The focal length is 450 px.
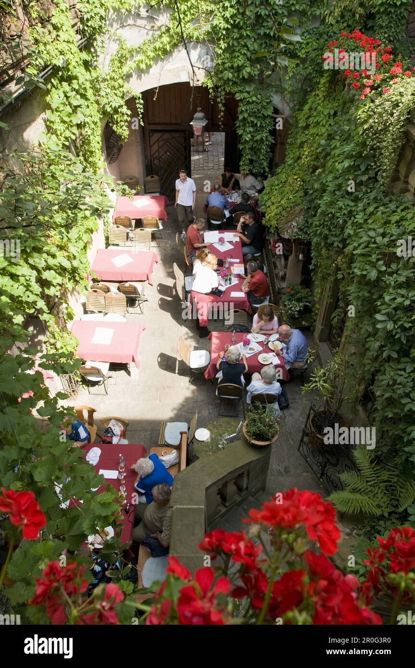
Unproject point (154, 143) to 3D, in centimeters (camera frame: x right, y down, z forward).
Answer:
(-202, -726, 1702)

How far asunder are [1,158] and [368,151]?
19.4ft

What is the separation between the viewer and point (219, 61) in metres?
11.5

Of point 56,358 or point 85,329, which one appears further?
point 85,329

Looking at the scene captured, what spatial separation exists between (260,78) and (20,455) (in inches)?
478

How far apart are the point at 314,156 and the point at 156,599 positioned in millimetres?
9617

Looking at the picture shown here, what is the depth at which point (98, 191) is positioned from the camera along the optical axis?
22.0ft

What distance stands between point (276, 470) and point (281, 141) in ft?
37.7

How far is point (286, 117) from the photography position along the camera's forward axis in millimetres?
12859

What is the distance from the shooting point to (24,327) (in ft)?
27.7

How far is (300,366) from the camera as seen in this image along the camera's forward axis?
901cm

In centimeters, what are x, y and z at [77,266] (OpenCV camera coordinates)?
(-264, -136, 904)

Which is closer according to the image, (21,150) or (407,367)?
(407,367)

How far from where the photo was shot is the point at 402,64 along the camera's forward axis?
25.5 ft

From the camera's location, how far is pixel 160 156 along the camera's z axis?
1728cm

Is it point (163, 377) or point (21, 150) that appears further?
point (163, 377)

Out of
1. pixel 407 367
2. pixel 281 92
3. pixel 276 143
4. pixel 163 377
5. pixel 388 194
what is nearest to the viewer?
pixel 407 367

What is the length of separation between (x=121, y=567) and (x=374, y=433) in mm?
3676

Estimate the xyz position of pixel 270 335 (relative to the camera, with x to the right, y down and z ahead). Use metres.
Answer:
(1.31, 0.04, 9.36)

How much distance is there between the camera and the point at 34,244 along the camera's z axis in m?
7.03

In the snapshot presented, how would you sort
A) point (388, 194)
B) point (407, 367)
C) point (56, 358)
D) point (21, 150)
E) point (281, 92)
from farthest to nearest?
point (281, 92) → point (21, 150) → point (388, 194) → point (407, 367) → point (56, 358)

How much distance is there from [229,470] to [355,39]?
848cm

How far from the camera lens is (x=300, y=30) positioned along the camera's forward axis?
10.8m
